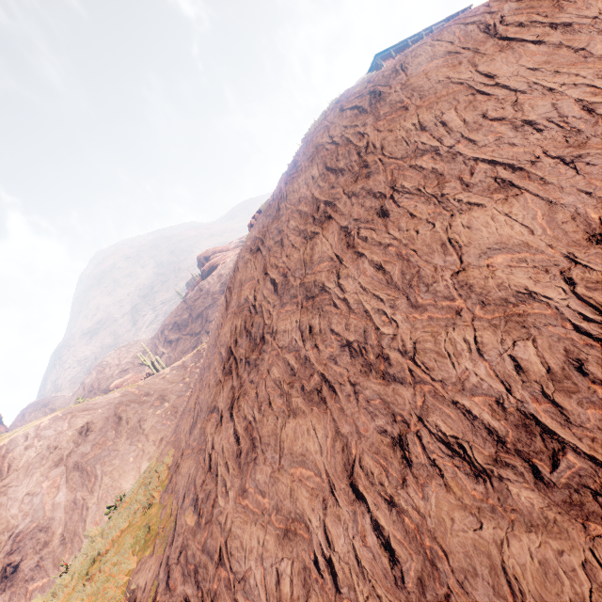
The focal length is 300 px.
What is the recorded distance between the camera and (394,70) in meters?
6.76

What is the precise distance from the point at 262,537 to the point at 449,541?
282 cm

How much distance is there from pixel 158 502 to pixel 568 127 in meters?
10.9

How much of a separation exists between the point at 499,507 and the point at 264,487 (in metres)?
3.46

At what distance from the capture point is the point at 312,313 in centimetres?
621

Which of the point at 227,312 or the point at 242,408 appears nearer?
the point at 242,408

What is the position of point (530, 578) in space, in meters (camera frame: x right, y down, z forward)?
(2.06, 2.50, 2.71)

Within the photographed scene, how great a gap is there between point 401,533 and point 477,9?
9.18m

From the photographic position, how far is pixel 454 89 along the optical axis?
18.1 ft

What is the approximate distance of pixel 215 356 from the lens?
356 inches

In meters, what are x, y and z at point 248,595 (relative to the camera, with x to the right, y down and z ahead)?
(-0.75, 4.26, 4.34)

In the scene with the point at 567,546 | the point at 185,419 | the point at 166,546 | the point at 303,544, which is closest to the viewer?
the point at 567,546

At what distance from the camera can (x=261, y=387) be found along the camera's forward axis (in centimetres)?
634

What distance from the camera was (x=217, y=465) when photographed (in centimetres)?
605

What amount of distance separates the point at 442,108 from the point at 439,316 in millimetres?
4019

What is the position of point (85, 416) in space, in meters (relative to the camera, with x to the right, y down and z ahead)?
(-17.04, 9.10, 23.77)

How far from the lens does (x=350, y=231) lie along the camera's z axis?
6.26 meters

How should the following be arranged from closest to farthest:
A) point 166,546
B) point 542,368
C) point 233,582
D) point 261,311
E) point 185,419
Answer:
point 542,368, point 233,582, point 166,546, point 261,311, point 185,419

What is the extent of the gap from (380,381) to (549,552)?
92.5 inches

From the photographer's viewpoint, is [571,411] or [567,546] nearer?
[567,546]

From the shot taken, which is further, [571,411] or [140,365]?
[140,365]

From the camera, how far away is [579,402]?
3062 millimetres

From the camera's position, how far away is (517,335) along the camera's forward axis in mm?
3650
